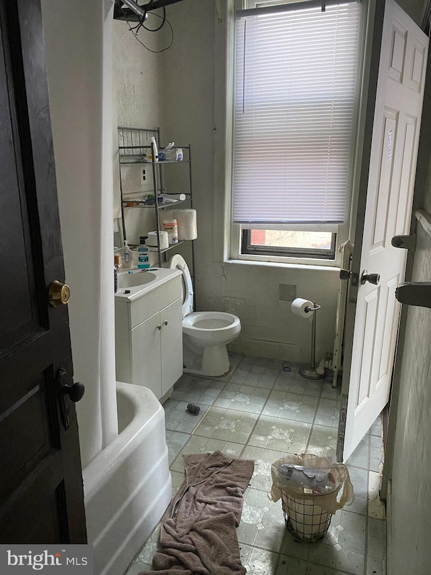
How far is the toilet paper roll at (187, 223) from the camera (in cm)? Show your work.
Opposite edges: (186, 208), (186, 240)
Real size ~ 22.8 cm
Size in pixels = 240 - 208 = 32 px
Focal length ~ 440 px
Depth = focal length * real size / size in pixels = 440 * 22.8 / 32 = 313.5 cm
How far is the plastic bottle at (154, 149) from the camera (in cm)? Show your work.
Opposite edges: (152, 136), (155, 161)
Real size ~ 15.8 cm
Size in pixels = sqrt((155 - 152)**2 + (161 - 136)**2) = 25 px
Depth = focal length * real size / size in pixels = 440 * 15.8 / 25 = 278.1 cm
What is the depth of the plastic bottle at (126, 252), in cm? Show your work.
Opposite edges: (125, 240), (128, 268)
Real size ~ 17.7 cm
Size in pixels = sqrt((128 - 125)**2 + (268 - 240)**2) = 28 px
Depth = focal length * real size / size in pixels = 440 * 17.7 / 28 = 278.1 cm
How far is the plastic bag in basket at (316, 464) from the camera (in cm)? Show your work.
Opposite edges: (271, 473), (353, 490)
Real size ~ 33.5 cm
Size in pixels = sqrt((353 - 271)**2 + (490 - 473)**2) = 84 px
Depth = focal length * real size / size in pixels = 440 * 33.5 / 84 = 175.5 cm
